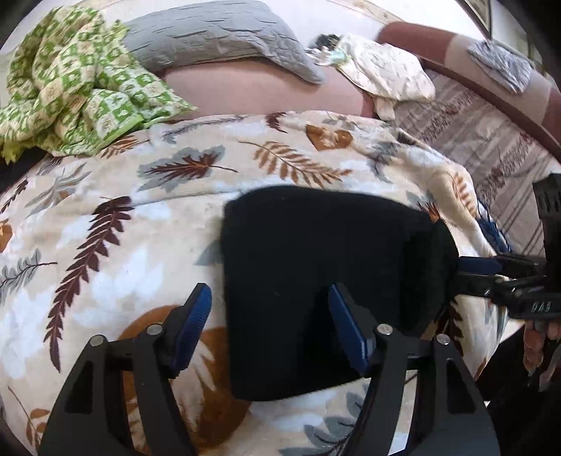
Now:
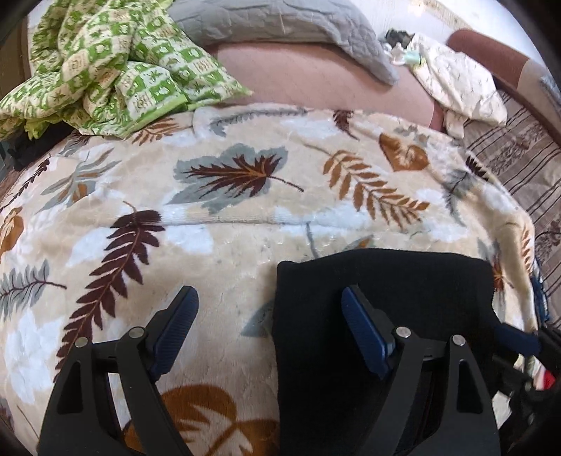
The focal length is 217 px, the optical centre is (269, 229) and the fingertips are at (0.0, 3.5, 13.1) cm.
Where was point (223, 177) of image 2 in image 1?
[176, 171]
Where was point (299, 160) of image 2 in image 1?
[234, 153]
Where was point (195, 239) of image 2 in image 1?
[157, 210]
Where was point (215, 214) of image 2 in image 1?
[171, 191]
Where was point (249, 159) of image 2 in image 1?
[194, 156]
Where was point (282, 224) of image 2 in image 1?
[220, 193]
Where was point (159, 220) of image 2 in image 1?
[130, 202]
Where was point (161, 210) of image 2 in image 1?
[131, 195]
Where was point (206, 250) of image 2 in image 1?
[166, 215]
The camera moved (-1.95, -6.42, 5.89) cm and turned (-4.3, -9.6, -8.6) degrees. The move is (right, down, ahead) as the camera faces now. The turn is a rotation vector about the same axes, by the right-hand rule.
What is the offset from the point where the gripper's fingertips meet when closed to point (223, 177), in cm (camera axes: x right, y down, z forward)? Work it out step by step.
Same point in image 1: (176, 171)
Lens distortion: too large to triangulate
Depth ≈ 24.0 cm
Right of the camera ≈ -5.3 cm
Down from the camera ≈ -5.9 cm
Offset = (right, down, depth) − fingertips = (-5.3, -5.9, 24.0) − (0.0, 3.5, 13.1) = (-5.3, -9.4, 10.9) cm
Is that point where the fingertips would close? no
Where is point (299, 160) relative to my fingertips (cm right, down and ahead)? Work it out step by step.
Same point in image 1: (234, 153)
Lens distortion: too large to triangulate
Depth ≈ 27.5 cm
Right of the camera ≈ 3.9 cm
Down from the camera ≈ -9.1 cm
Offset = (right, down, depth) − fingertips = (3.9, -9.1, 27.5) − (0.0, 3.5, 13.1) = (3.9, -12.6, 14.4) cm
Is that point where the fingertips would close? no
